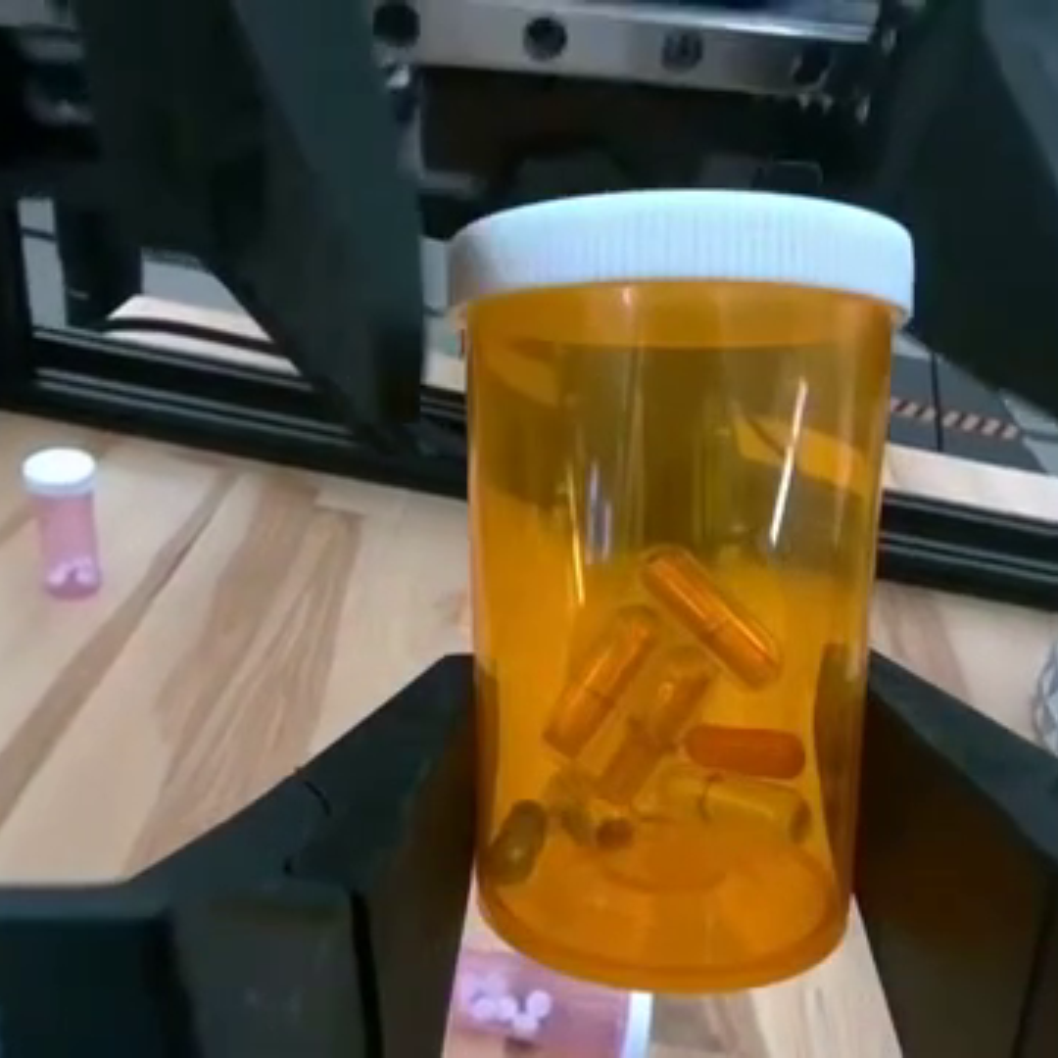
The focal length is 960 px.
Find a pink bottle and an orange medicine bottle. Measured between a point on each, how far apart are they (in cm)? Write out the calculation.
Pink bottle: at (57, 471), depth ≈ 39.3 cm
Orange medicine bottle: at (677, 312), depth ≈ 8.0 cm
Difference in the image plane ≈ 21.6 cm
Depth difference = 39.3 − 8.0 = 31.3 cm
Straight-line distance = √(difference in the image plane² + depth difference²) = √(21.6² + 31.3²) = 38.0 cm
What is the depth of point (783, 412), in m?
0.082
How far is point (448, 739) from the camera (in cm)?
8.4
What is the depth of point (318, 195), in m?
0.083
